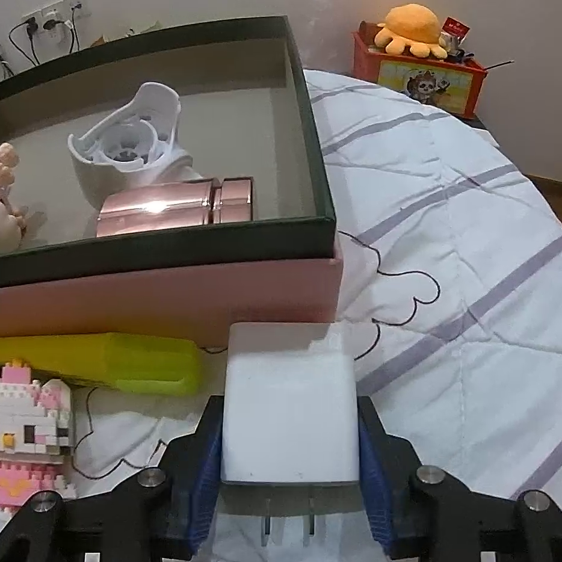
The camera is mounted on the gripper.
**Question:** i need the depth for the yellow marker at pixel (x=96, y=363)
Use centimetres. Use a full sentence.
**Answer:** In camera coordinates, the yellow marker at pixel (x=96, y=363) has a depth of 11.5 cm.

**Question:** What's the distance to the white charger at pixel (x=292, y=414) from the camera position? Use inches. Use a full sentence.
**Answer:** The camera sees the white charger at pixel (x=292, y=414) at a depth of 4.0 in.

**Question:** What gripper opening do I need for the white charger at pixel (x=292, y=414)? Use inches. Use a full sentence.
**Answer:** The true width of the white charger at pixel (x=292, y=414) is 1.5 in.

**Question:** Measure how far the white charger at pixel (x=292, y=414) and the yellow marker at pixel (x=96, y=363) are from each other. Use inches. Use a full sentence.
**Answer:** From the white charger at pixel (x=292, y=414) to the yellow marker at pixel (x=96, y=363) it is 2.7 in.

